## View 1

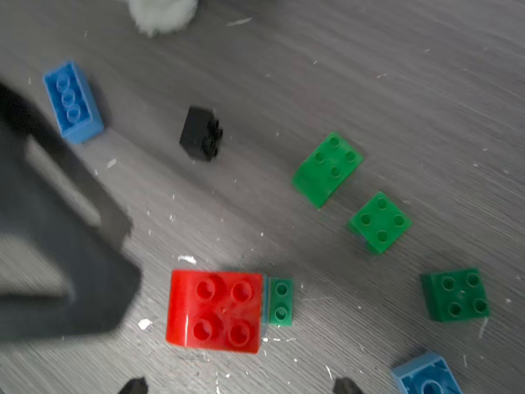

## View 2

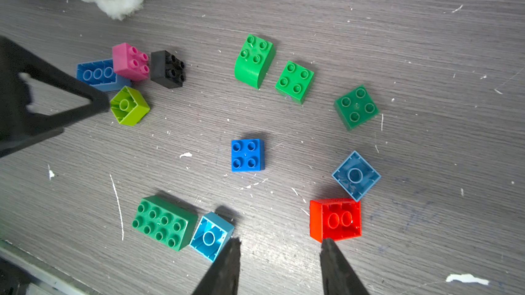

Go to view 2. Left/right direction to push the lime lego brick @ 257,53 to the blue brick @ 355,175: right.
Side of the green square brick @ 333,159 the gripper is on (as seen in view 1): left
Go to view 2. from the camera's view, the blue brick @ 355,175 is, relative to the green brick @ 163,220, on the right.
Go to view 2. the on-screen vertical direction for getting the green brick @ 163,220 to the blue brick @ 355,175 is up
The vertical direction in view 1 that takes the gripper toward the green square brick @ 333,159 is up.
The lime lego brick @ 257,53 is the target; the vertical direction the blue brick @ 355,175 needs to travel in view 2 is up.
